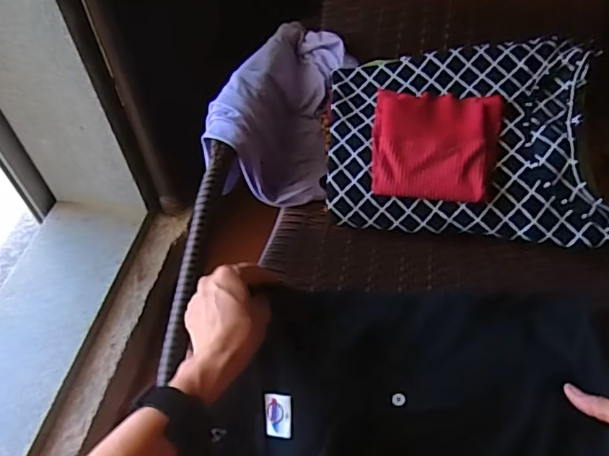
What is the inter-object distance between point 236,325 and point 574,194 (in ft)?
1.41

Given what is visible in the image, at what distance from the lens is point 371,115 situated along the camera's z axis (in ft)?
2.31

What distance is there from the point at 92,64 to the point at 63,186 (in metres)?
0.33

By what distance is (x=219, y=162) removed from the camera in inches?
25.54

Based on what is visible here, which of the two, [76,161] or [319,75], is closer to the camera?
[319,75]

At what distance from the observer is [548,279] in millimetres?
613

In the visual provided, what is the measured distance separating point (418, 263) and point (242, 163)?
0.834 ft

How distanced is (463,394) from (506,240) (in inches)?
9.33

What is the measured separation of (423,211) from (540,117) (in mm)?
187

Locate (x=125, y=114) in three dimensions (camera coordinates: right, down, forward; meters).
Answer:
(-0.313, -0.199, 0.952)

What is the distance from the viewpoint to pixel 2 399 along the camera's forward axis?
2.775 feet

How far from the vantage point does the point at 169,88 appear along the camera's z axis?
0.96 meters

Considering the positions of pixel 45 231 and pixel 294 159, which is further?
pixel 45 231

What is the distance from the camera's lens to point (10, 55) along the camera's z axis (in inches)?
34.02

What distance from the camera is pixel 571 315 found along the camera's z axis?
1.740 ft

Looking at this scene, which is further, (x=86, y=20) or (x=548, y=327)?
(x=86, y=20)

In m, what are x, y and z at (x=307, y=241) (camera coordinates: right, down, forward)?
(0.003, 0.017, 0.686)

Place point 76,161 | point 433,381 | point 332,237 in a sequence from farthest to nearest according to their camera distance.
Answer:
point 76,161 > point 332,237 > point 433,381

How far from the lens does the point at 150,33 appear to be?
89.8 cm

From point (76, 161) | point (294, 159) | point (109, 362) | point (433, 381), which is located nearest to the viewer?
point (433, 381)

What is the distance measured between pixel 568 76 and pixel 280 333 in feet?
1.62

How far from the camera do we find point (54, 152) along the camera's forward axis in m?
1.02

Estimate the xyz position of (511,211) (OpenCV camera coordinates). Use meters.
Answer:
(0.242, -0.020, 0.636)
